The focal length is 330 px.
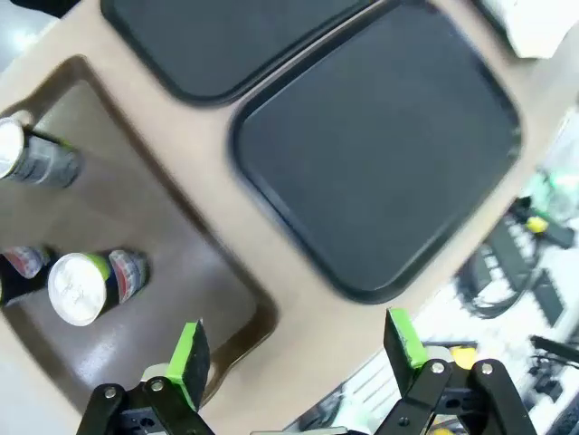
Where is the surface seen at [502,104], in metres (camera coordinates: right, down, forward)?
(0.288, -0.159, 0.359)

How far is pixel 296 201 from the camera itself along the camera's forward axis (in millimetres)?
338

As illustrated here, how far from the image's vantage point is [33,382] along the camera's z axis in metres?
0.305

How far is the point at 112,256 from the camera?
0.249m

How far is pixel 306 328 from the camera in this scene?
345 mm

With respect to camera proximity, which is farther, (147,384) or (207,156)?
(207,156)

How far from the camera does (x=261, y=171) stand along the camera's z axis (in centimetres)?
33.3

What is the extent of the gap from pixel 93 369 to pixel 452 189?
48.1 centimetres

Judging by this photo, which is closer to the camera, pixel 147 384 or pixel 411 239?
pixel 147 384

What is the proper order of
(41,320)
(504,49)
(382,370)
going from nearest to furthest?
(41,320), (504,49), (382,370)

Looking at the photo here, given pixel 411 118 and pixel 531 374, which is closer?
pixel 411 118

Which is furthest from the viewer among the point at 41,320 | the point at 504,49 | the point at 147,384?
the point at 504,49

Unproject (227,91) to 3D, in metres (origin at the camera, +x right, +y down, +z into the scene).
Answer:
(-0.066, -0.138, 0.326)

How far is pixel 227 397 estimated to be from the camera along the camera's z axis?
337mm

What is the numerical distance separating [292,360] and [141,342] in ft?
0.559

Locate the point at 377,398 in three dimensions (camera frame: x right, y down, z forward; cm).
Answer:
(15.6, 31.3, 51.1)

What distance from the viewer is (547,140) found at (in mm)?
375

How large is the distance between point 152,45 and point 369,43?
253 mm

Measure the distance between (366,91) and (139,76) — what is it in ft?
0.841

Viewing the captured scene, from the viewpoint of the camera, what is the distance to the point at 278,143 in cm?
33.4

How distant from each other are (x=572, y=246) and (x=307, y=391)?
623mm

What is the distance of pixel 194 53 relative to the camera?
32.0 centimetres

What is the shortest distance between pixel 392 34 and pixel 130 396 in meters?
0.421
